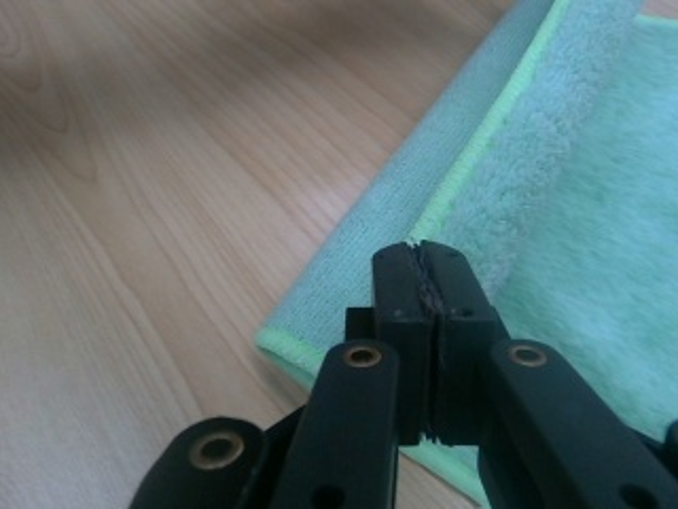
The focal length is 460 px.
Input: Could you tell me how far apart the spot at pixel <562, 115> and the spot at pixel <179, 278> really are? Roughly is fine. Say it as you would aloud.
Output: sixteen centimetres
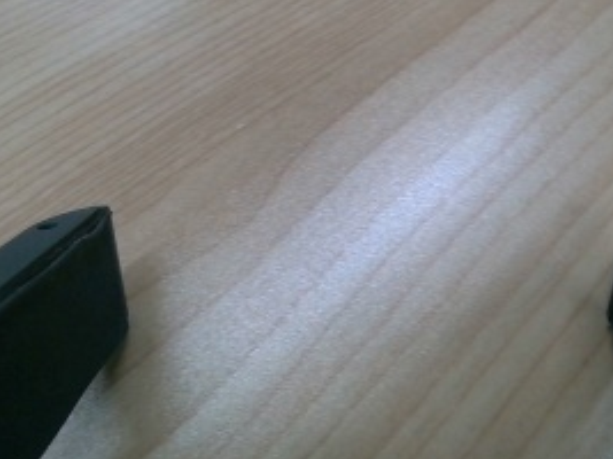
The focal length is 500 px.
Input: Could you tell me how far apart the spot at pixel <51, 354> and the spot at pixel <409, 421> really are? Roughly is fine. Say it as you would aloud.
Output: six centimetres
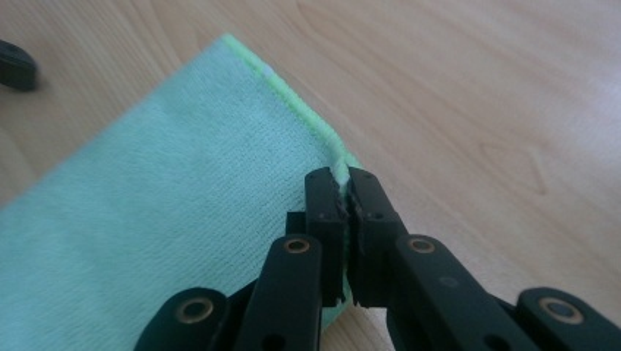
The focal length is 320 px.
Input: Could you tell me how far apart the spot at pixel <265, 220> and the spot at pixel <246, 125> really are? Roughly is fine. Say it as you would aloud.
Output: five centimetres
